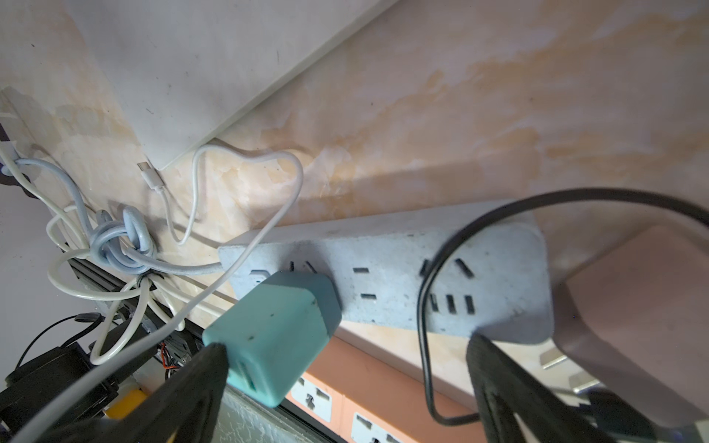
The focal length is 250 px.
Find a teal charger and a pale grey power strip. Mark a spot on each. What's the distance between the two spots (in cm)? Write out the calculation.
Teal charger: at (274, 331), depth ≈ 9.4 cm
Pale grey power strip: at (491, 292), depth ≈ 8.7 cm
Difference in the image plane ≈ 8.0 cm
Depth difference = 9.4 − 8.7 = 0.7 cm
Total distance = √(difference in the image plane² + depth difference²) = √(8.0² + 0.7²) = 8.0 cm
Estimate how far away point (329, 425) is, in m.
0.175
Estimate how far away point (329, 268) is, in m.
0.118
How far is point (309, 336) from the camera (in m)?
0.104
